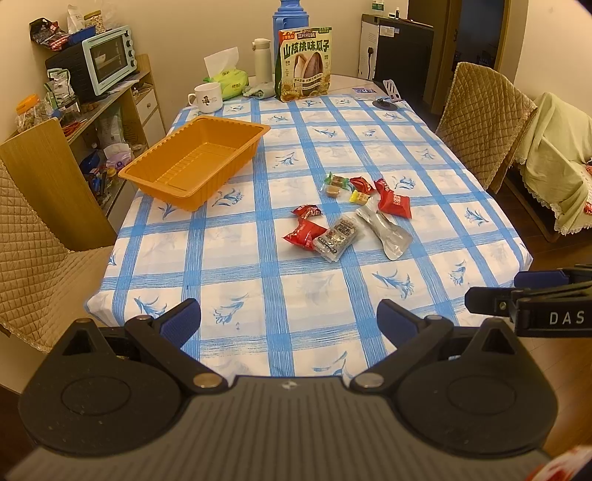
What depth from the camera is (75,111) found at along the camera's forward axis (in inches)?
30.71

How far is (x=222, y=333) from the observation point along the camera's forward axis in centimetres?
32.9

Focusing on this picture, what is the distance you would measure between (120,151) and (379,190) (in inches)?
46.52

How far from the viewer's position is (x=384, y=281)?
377 mm

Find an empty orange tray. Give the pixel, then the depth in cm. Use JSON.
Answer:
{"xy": [195, 163], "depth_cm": 58.7}

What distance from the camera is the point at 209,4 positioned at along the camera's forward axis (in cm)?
102.4

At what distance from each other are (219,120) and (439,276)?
0.562m

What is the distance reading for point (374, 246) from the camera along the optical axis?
42.1cm

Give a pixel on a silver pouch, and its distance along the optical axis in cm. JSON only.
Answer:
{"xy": [384, 229], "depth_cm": 41.9}

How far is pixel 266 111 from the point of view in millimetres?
769

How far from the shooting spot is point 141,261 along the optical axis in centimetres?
40.7

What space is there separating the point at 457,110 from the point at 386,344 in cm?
111.8

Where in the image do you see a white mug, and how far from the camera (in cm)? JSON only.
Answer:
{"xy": [207, 96], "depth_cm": 73.4}

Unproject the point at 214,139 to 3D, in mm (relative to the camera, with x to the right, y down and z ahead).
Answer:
(-181, -233, 632)

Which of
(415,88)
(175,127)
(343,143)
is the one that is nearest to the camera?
(343,143)

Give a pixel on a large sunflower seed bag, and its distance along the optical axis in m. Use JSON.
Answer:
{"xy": [305, 63], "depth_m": 0.743}

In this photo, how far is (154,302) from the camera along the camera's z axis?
14.07 inches

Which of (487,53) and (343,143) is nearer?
(343,143)

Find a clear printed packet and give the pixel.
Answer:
(337, 237)

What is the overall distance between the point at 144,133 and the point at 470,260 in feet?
4.962

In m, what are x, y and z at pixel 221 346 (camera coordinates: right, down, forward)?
(-0.084, 0.139, 0.318)

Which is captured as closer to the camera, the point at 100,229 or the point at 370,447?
the point at 370,447

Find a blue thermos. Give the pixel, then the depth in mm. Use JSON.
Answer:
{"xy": [290, 19], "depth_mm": 693}
